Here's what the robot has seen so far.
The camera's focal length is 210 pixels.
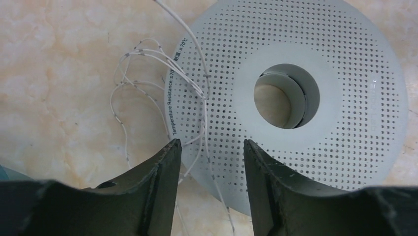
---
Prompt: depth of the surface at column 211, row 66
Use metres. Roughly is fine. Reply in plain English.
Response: The depth of the surface at column 211, row 66 is 0.18m.

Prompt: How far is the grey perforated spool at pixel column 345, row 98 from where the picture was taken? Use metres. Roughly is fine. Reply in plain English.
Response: The scene depth at the grey perforated spool at pixel column 345, row 98 is 0.17m.

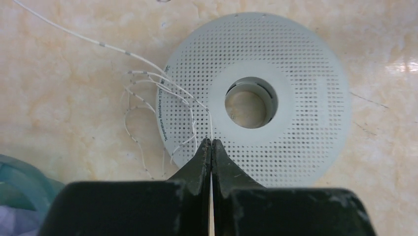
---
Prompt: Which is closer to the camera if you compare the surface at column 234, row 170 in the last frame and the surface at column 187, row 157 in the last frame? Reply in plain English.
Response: When the surface at column 234, row 170 in the last frame and the surface at column 187, row 157 in the last frame are compared by distance to the camera, the closer is the surface at column 234, row 170 in the last frame.

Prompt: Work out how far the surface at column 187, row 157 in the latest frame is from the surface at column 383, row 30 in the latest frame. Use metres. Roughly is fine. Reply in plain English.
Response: The Euclidean distance from the surface at column 187, row 157 in the latest frame to the surface at column 383, row 30 in the latest frame measures 0.31m.

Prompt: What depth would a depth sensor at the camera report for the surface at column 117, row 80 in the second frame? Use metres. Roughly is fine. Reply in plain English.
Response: The surface at column 117, row 80 in the second frame has a depth from the camera of 0.30m.

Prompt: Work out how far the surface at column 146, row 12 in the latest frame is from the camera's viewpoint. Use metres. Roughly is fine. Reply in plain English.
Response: The surface at column 146, row 12 in the latest frame lies at roughly 0.31m from the camera.

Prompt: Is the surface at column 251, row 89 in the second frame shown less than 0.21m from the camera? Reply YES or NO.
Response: NO.

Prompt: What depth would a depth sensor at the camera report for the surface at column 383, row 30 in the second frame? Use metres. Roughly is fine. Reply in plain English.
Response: The depth of the surface at column 383, row 30 in the second frame is 0.29m.

